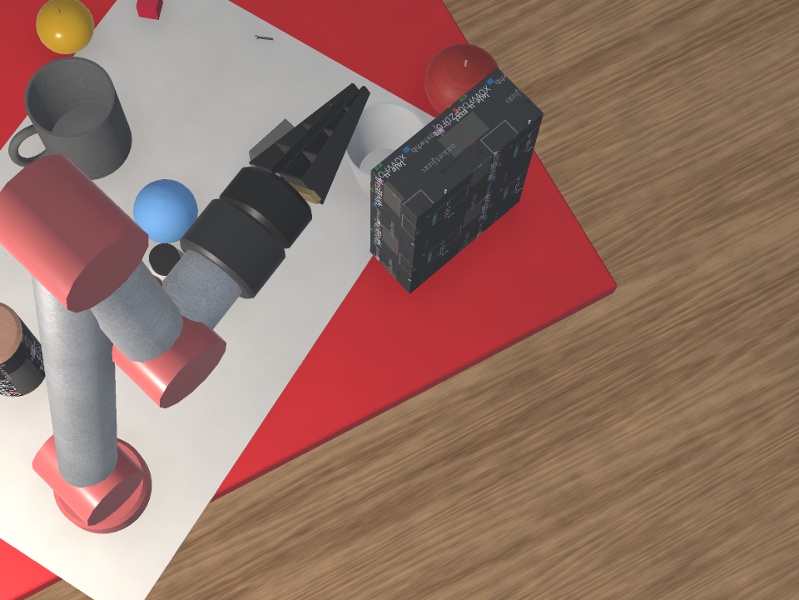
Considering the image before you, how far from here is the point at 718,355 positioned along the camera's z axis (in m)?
2.29

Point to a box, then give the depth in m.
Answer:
[452, 179], 1.267 m

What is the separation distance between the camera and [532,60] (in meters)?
2.45

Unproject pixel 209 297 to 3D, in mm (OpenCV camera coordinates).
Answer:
(-146, -2, 1063)

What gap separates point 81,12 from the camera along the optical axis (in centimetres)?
150.1

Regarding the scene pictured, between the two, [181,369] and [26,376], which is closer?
[181,369]

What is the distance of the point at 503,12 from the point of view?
97.55 inches

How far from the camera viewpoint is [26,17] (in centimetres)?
155.6

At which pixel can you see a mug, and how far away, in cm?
(76,110), 151.5 cm

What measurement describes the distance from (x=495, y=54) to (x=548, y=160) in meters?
0.22

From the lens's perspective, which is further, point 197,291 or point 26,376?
point 26,376

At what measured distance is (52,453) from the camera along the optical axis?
1.27 metres

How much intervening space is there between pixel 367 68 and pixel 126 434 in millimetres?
482

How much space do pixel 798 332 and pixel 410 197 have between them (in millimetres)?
1240

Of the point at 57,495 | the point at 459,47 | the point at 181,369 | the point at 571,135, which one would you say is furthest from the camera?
the point at 571,135

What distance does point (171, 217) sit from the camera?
1.42m

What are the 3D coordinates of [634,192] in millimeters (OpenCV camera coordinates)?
(403, -183, 2375)

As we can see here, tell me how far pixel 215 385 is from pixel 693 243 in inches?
45.82

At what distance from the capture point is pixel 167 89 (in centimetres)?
153.0
